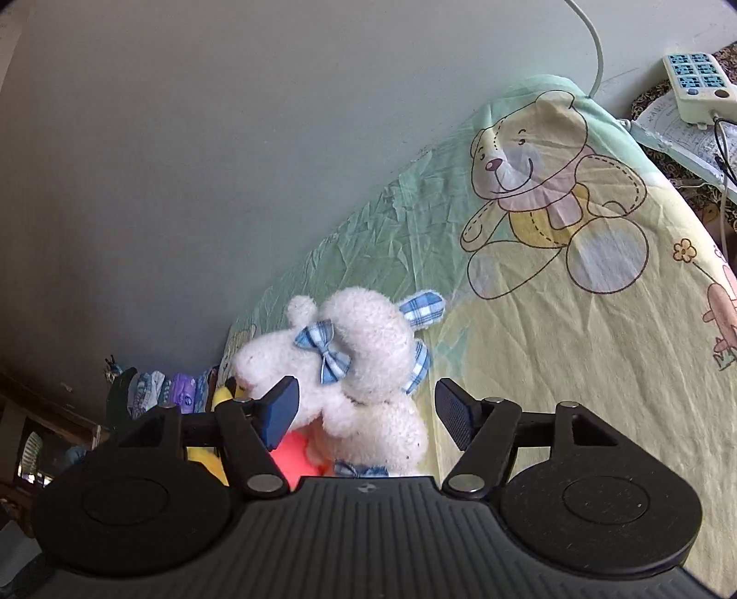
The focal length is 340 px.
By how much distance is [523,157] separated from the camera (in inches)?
11.46

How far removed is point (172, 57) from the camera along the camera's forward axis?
307 millimetres

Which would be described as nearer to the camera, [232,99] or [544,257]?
[544,257]

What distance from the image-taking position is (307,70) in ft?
1.141

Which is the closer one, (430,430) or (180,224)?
(430,430)

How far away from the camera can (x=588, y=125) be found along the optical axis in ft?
0.779

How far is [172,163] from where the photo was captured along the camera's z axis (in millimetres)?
437

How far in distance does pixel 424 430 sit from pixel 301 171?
1.286 feet

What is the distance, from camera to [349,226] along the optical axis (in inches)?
19.97

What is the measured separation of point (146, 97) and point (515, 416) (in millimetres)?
540

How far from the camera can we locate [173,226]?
538mm

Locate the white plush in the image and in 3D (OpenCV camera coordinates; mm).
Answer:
[364, 369], at (-2, 42, 206)

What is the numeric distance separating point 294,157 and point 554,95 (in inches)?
13.66

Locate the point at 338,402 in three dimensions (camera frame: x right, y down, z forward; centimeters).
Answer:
(-1.9, 6.5, 21.0)

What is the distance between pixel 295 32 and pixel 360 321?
349mm

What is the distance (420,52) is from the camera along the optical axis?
0.328 metres

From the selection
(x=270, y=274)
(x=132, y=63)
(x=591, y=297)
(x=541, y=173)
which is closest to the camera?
(x=591, y=297)

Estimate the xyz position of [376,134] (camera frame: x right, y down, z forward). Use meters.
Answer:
(0.010, -0.220, 0.422)
